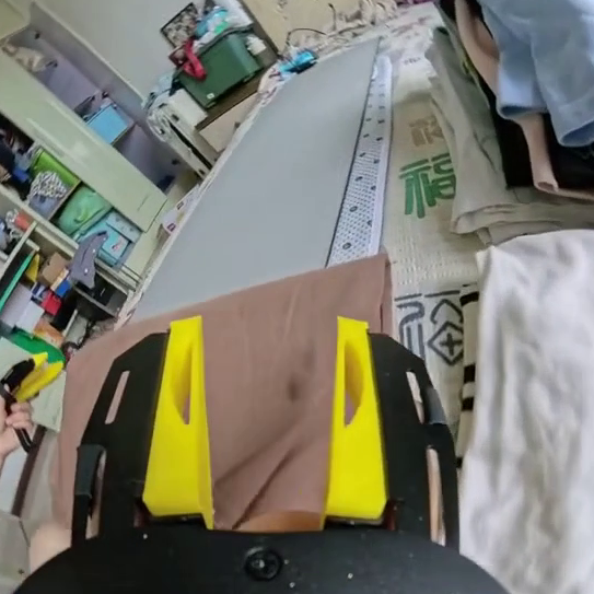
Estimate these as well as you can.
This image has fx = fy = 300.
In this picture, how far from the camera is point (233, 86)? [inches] About 73.8 in.
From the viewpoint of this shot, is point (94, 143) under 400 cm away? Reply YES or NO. YES.
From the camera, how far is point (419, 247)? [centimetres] It's 32.2 cm away.
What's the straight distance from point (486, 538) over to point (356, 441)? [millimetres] It's about 162 mm.
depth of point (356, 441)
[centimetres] Somewhere near 7.0 cm.
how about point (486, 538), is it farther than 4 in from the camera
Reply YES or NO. YES.
